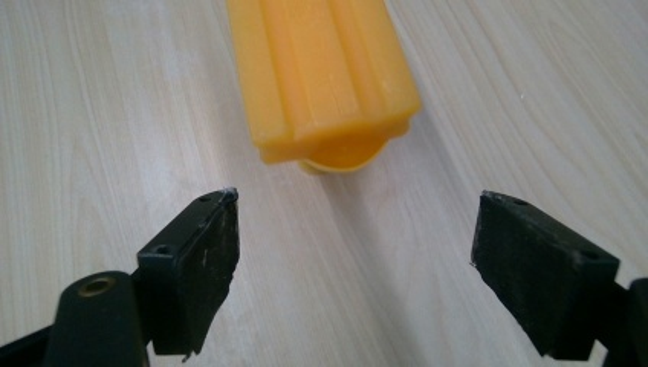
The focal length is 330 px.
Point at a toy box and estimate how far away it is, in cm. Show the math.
Position in the image: (324, 75)
Endpoints: (240, 86), (416, 86)
Size in pixels = 416 - 240 = 176 px
Real size ≈ 7.3 cm
Distance = focal length × real size / size in pixels = 330 × 7.3 / 176 = 13.7 cm
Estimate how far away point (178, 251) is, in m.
0.07
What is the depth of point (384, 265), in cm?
19.9
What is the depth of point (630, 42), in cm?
24.4
